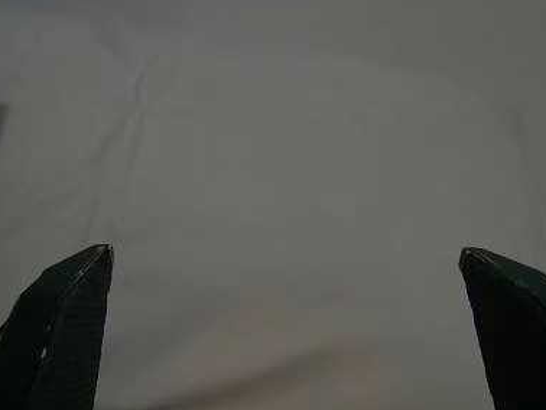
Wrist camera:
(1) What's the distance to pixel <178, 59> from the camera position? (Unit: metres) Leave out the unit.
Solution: 0.482
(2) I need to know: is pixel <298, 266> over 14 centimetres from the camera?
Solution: yep
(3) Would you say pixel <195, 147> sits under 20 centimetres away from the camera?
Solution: nope
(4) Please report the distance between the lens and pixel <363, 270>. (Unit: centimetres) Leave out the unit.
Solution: 35.1
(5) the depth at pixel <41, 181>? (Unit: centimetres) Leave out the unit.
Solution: 37.1
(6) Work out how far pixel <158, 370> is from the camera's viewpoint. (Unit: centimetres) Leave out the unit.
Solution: 31.5
